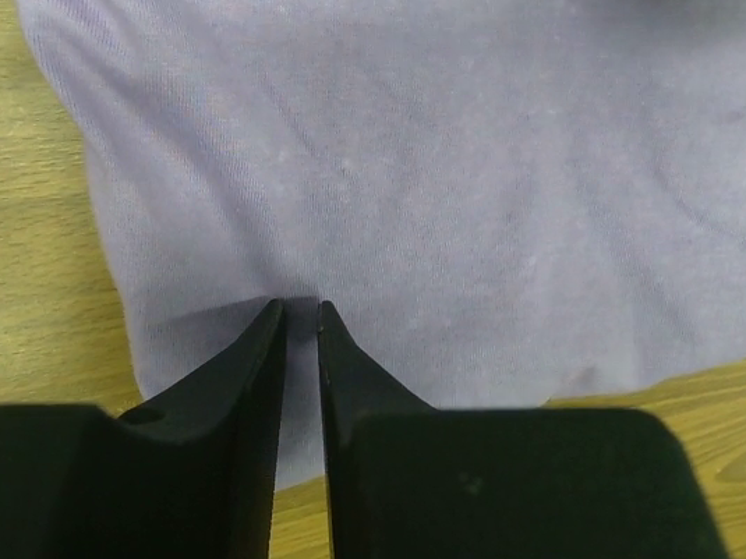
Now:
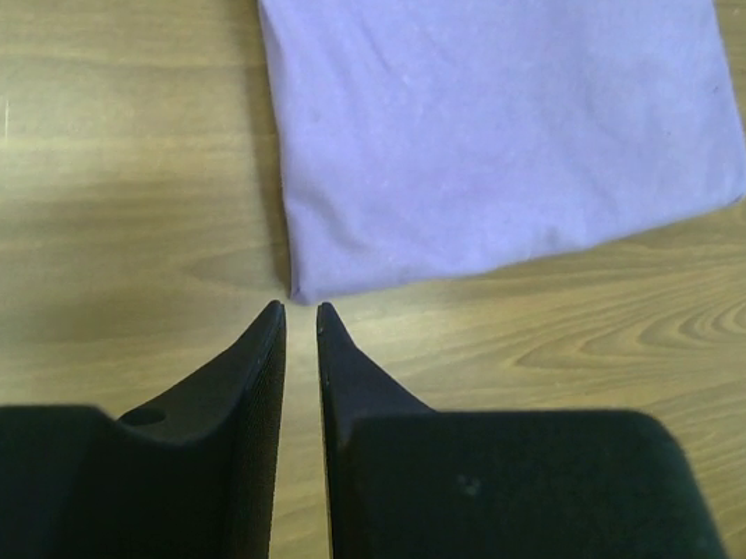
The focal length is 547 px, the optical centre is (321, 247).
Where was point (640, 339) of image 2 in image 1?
[720, 476]
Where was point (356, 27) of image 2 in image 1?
[239, 112]
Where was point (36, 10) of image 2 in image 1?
out of view
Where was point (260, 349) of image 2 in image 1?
on the gripper
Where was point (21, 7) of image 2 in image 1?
out of view
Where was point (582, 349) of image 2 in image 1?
hidden
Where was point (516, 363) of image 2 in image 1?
hidden
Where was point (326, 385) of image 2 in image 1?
on the gripper
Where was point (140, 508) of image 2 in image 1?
on the gripper
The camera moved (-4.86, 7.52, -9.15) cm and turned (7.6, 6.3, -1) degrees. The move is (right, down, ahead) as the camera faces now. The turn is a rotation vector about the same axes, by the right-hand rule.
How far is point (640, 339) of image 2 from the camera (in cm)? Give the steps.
Match in image 1: (720, 476)
Lens distortion: small
Without the rotation = (720, 476) rotated by (-7.6, -6.3, 1) degrees = (652, 553)
Parallax in y = 553 - 339 = 214 px
Pixels from centre = 553 - 247 = 306 px
Depth = (focal length · move down - pixels from centre · move ahead) / parallax = (547 · 7.52 - 306 · (-9.15)) / 214 = (4113.44 - (-2799.9)) / 214 = 6913.34 / 214 = 32.3 cm
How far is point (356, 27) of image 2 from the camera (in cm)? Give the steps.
Match in image 1: (239, 112)
Lens distortion: small
Without the rotation = (239, 112) rotated by (-7.6, -6.3, 1) degrees = (181, 183)
Parallax in x = 181 - 356 = -175 px
Pixels from centre = 181 - 321 = -140 px
Depth = (focal length · move right - pixels from centre · move ahead) / parallax = (547 · (-4.86) - (-140) · (-9.15)) / (-175) = (-2658.42 - 1281) / (-175) = -3939.42 / (-175) = 22.5 cm
